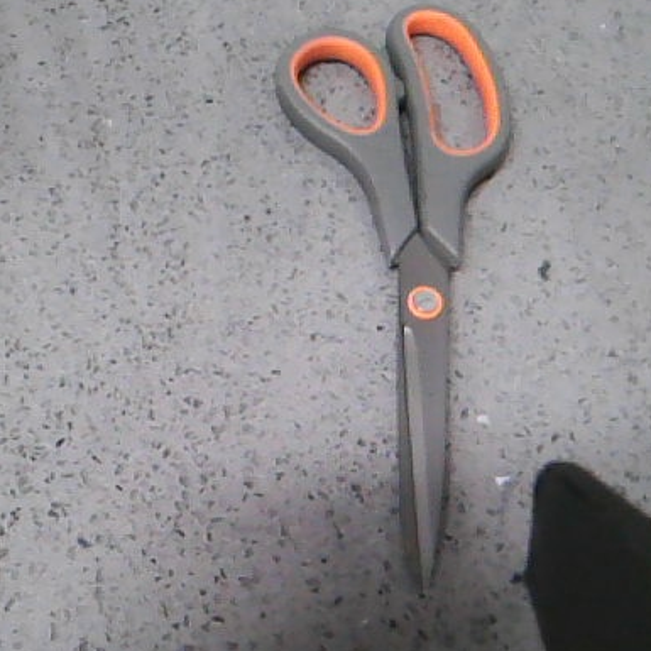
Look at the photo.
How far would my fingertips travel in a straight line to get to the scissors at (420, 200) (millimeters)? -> 169 millimeters.
